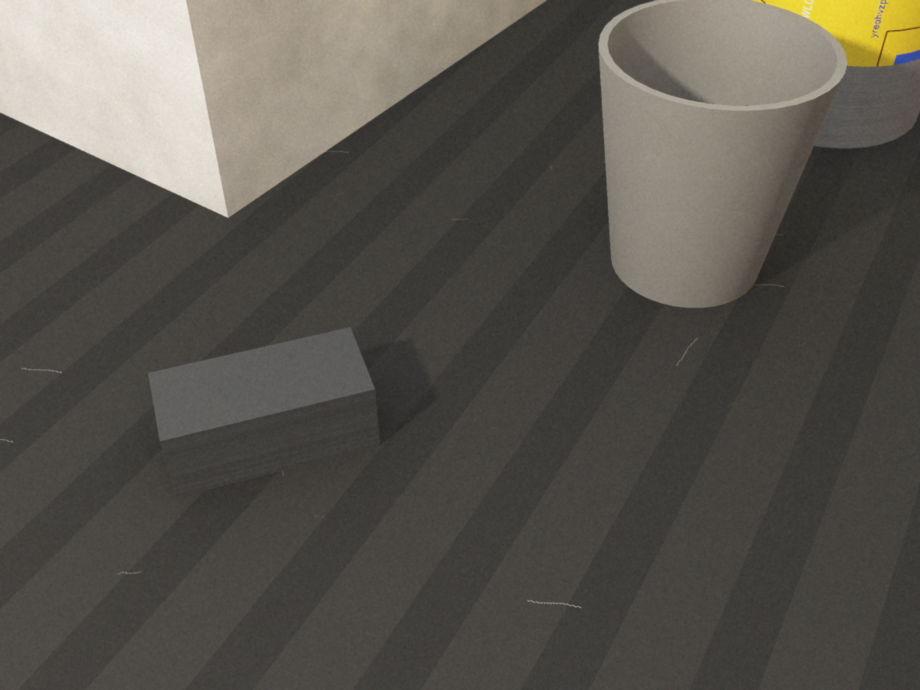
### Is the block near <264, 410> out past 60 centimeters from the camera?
No

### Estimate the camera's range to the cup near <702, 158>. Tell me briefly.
About 33.4 centimeters.

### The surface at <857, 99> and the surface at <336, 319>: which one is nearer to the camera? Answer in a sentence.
That's the surface at <336, 319>.

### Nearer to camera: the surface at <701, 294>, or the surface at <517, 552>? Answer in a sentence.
I'd say the surface at <517, 552>.

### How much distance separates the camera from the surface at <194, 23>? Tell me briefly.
Approximately 37.6 centimeters.

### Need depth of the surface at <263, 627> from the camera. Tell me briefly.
About 29.0 centimeters.

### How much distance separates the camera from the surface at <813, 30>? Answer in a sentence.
The depth is 35.9 centimeters.

